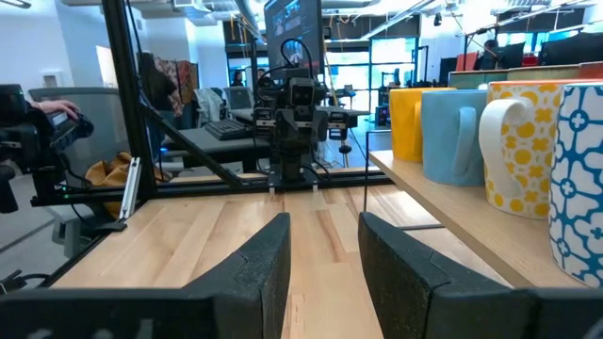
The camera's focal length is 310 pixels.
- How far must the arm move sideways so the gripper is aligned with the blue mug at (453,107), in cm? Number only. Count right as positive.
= 14.1
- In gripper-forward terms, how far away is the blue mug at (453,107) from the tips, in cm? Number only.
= 20.5
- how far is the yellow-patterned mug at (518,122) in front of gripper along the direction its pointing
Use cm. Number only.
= 12.3
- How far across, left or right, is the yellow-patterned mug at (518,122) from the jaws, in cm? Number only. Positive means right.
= 14.9
